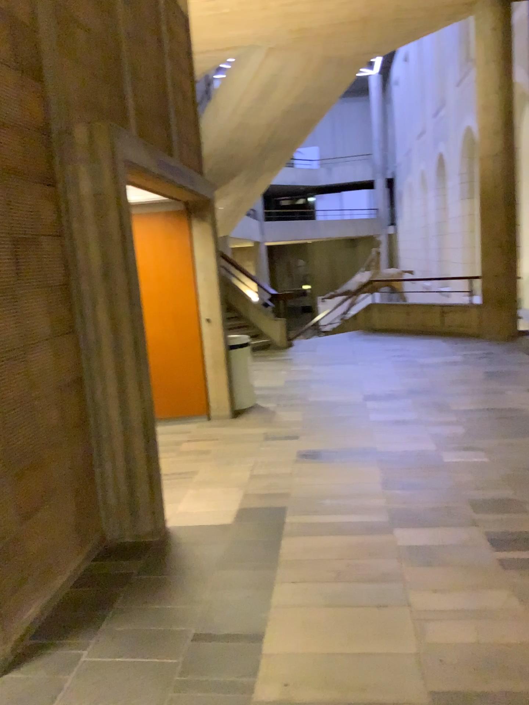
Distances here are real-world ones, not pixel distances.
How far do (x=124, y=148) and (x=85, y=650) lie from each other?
244cm

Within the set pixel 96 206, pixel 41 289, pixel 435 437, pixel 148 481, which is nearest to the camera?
pixel 41 289

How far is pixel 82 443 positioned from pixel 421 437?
2656 mm

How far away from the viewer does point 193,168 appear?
15.0 feet

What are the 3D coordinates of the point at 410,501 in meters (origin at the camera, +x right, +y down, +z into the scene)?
(0.88, 0.94, 3.51)

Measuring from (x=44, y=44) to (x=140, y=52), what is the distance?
151 cm

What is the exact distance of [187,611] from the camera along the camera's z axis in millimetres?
2568

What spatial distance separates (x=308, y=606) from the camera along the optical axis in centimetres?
253

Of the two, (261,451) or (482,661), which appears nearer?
(482,661)

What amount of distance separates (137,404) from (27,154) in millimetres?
1370

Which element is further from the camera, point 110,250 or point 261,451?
point 261,451

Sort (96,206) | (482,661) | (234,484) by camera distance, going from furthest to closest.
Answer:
(234,484)
(96,206)
(482,661)

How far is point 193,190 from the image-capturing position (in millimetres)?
4637

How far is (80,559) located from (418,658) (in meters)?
1.71

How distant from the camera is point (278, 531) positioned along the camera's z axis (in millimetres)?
3262

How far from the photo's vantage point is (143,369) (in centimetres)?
323

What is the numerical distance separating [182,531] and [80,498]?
0.63 metres

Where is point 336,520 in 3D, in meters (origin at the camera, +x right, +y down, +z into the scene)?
(0.42, 1.00, 3.35)

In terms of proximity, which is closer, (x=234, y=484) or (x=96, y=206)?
(x=96, y=206)

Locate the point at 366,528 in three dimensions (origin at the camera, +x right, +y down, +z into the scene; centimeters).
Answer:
(56, 101, 321)

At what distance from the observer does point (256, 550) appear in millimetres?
3062

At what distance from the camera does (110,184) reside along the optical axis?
310 cm

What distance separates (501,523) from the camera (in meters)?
3.13
